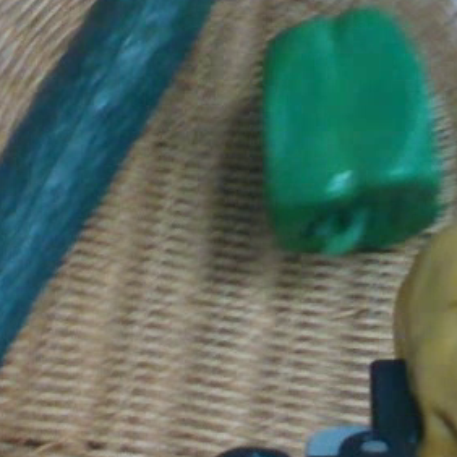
Input: how long is the green pepper @ (x=350, y=158)
Roughly is fine.
Output: Approximately 0.08 m.
Input: In the real world, how wide is the green pepper @ (x=350, y=158)? Roughly is fine.
Output: Approximately 0.06 m.
Input: ok so the green pepper @ (x=350, y=158) and the basket, which one is further away from the camera in this shot
Output: The basket.
Input: I'd like to know the distance between the green pepper @ (x=350, y=158) and the basket @ (x=182, y=341). Roughly is fine.
Output: Approximately 0.11 m.
